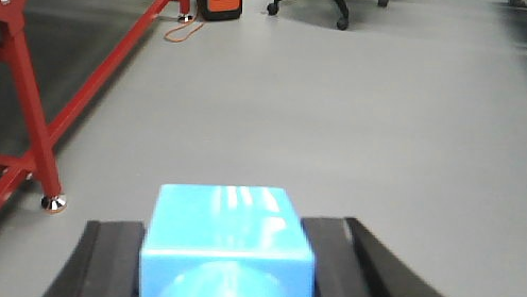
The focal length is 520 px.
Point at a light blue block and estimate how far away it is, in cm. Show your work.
Pixel: (227, 258)
Endpoints: (140, 286), (312, 287)
Apparent span = sqrt((312 - 140)**2 + (287 - 286)**2) = 172 px
Real span ~ 3.0 cm
Distance = focal length * real span / apparent span = 520 * 3.0 / 172 = 9.1 cm
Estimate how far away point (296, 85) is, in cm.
217.1
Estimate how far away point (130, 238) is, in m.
0.105
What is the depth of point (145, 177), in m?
1.740
